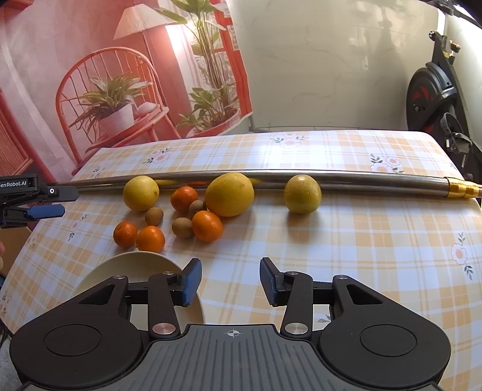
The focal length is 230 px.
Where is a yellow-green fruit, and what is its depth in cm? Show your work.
Pixel: (302, 189)
Opposite edges: (302, 174), (302, 213)
Size in pixels = 213 - 174 = 39 px
True size ≈ 4.6 cm
Depth = focal length * true size / size in pixels = 230 * 4.6 / 39 = 27.1 cm
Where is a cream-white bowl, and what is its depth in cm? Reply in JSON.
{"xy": [138, 265], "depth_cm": 25.7}
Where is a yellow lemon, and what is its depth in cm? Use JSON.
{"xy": [141, 190], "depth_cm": 31.9}
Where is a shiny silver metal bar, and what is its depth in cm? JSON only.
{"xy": [350, 182], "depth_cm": 26.5}
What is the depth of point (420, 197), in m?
0.236
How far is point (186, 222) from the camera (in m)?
0.285
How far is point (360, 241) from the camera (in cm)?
22.7
